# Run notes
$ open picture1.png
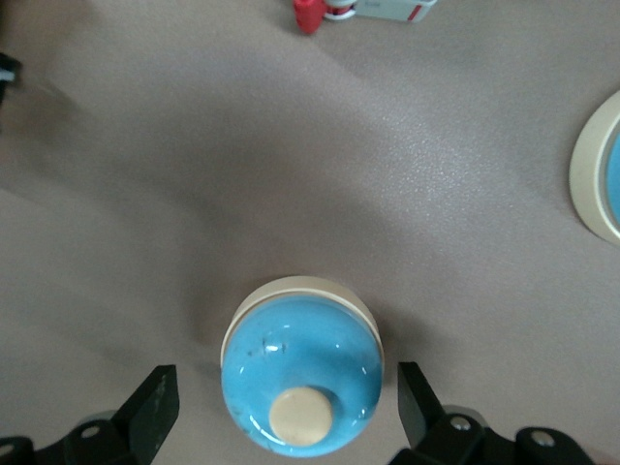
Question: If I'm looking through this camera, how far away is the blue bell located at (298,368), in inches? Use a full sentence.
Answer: In camera coordinates, the blue bell located at (298,368) has a depth of 4.7 inches.

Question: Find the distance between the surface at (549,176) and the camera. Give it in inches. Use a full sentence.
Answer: Measured from the camera, the surface at (549,176) is 5.4 inches away.

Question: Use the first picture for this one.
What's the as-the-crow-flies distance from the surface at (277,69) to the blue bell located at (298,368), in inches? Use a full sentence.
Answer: From the surface at (277,69) to the blue bell located at (298,368) it is 4.0 inches.

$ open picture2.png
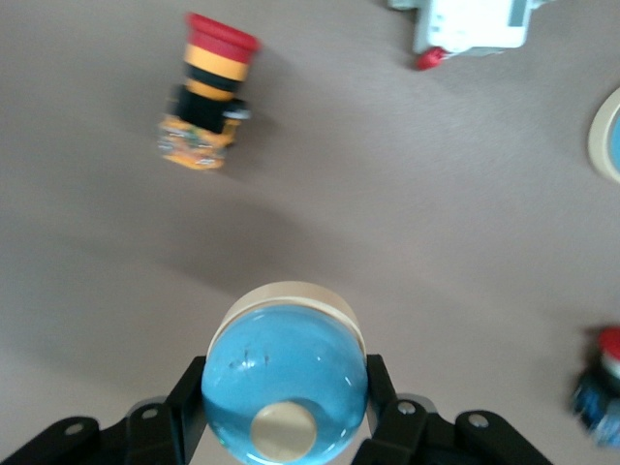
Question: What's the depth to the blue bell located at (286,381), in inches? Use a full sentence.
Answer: The camera is separated from the blue bell located at (286,381) by 4.5 inches.

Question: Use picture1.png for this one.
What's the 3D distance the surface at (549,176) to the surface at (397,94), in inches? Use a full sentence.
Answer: The estimated distance from the surface at (397,94) to the surface at (549,176) is 2.5 inches.

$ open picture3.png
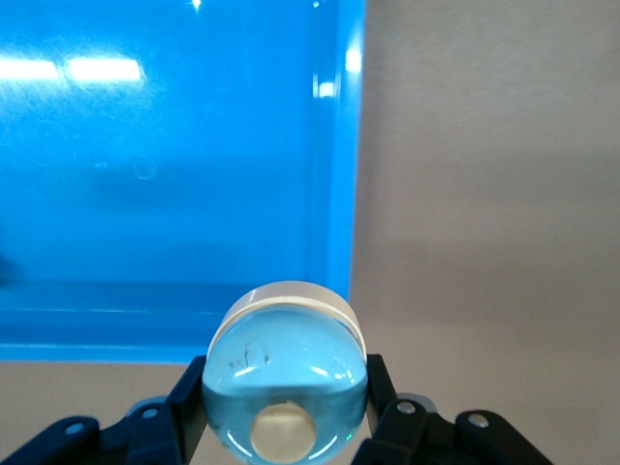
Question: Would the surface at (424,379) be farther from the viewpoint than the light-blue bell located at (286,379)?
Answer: Yes

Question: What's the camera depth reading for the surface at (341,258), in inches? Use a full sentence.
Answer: The camera is separated from the surface at (341,258) by 9.3 inches.

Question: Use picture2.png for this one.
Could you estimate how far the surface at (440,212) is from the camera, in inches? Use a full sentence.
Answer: The surface at (440,212) lies at roughly 9.4 inches from the camera.

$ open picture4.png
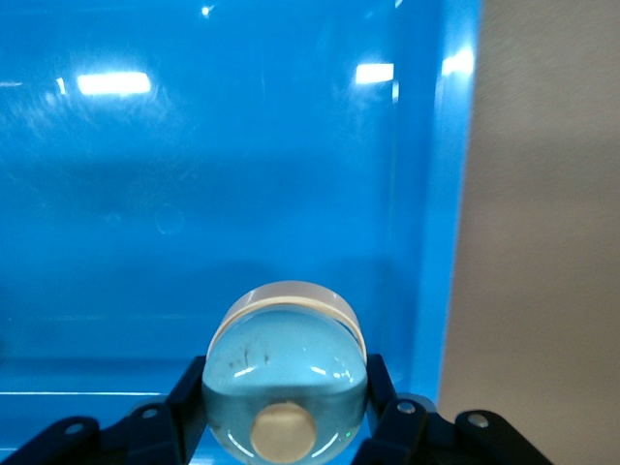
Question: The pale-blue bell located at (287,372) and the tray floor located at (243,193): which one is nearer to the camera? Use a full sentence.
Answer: Of the pale-blue bell located at (287,372) and the tray floor located at (243,193), the one in front from the camera's view is the pale-blue bell.

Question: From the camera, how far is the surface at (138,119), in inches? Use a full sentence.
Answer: From the viewpoint of this photo, the surface at (138,119) is 7.1 inches away.

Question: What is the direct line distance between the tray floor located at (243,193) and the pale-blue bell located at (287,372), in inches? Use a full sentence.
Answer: Measured point to point, the tray floor located at (243,193) and the pale-blue bell located at (287,372) are 3.9 inches apart.

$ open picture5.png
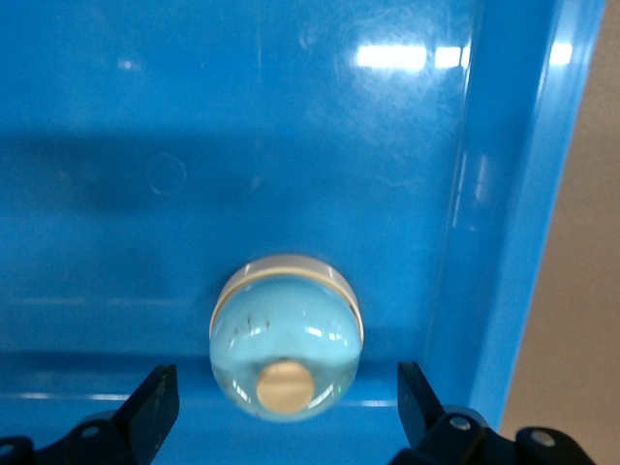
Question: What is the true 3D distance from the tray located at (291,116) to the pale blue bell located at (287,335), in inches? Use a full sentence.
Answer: The 3D distance between the tray located at (291,116) and the pale blue bell located at (287,335) comes to 3.1 inches.

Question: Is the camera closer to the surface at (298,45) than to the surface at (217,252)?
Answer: Yes

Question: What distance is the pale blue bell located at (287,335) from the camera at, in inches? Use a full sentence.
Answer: The z-distance from the camera to the pale blue bell located at (287,335) is 5.0 inches.

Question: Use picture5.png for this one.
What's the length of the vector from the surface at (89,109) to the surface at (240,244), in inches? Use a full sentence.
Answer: The distance from the surface at (89,109) to the surface at (240,244) is 3.0 inches.

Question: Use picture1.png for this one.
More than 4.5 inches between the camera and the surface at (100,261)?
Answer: Yes

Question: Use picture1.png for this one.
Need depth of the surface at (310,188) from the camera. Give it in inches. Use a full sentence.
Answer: The camera is separated from the surface at (310,188) by 5.6 inches.

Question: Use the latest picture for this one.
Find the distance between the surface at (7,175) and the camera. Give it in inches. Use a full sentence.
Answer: The distance from the camera to the surface at (7,175) is 5.7 inches.

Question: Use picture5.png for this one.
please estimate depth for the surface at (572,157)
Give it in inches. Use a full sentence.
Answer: The surface at (572,157) is at a depth of 5.9 inches.

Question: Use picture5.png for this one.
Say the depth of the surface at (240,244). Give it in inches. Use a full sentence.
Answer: The camera sees the surface at (240,244) at a depth of 6.2 inches.

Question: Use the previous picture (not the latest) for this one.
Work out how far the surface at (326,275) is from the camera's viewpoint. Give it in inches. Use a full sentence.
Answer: The depth at the surface at (326,275) is 7.8 inches.

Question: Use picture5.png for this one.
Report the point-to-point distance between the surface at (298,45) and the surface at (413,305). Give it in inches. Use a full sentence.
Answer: Measured in 3D, the distance from the surface at (298,45) to the surface at (413,305) is 4.5 inches.

